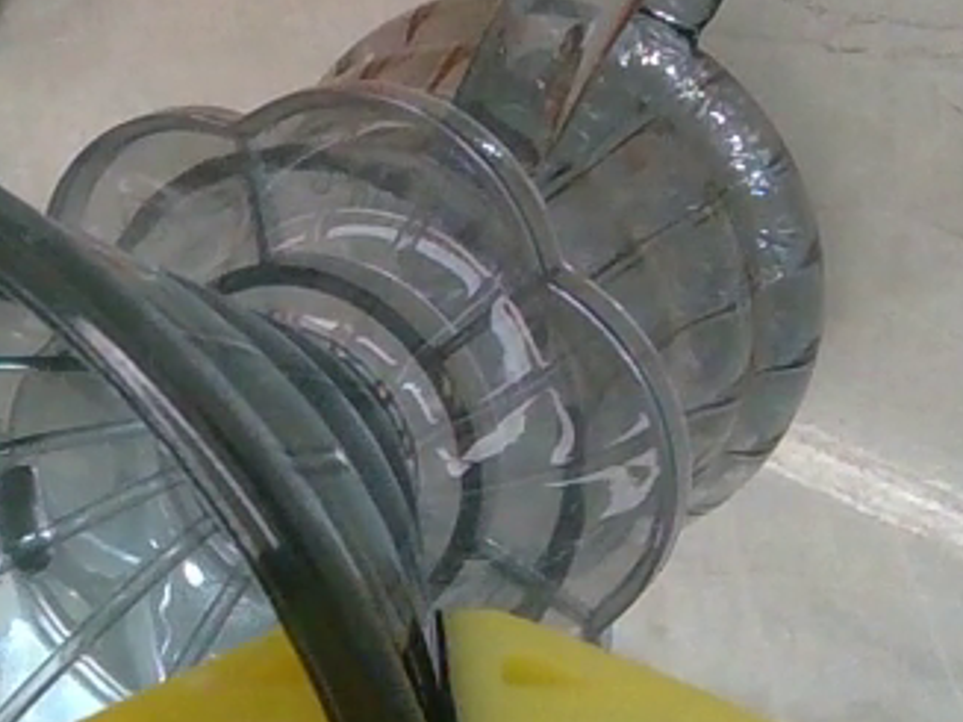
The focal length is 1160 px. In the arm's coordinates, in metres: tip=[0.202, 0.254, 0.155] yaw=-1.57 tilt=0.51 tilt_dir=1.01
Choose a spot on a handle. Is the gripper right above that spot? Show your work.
Handle: pixel (552, 30)
Going straight down, the gripper lands at: (615, 434)
Offset right in the picture ≈ -0.010 m
Offset up in the picture ≈ 0.049 m
Picture right, in the arm's axes = (cos(yaw), sin(yaw)) = (cos(-1.57), sin(-1.57)) = (0.001, -1.000)
Picture up, in the arm's axes = (-sin(yaw), cos(yaw)) = (1.000, 0.001)
Move = offset right * picture right + offset up * picture up = -0.010 * (0.001, -1.000) + 0.049 * (1.000, 0.001) = (0.049, 0.010) m
New position = tip + move = (0.202, 0.254) + (0.049, 0.010) = (0.251, 0.264) m
Distance to move = sqrt(0.049^2 + 0.010^2) = 0.050 m
Lined up (within 0.02 m)? 0.050 >= 0.02, so no
